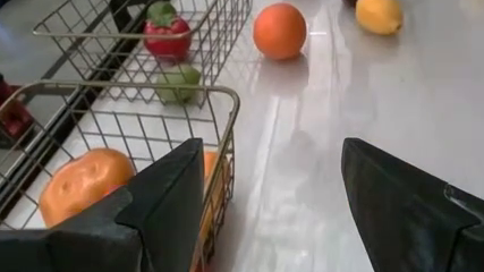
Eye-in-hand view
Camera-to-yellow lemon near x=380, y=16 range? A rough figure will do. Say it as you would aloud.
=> forty-nine centimetres
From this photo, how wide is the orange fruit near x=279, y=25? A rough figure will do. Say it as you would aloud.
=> seven centimetres
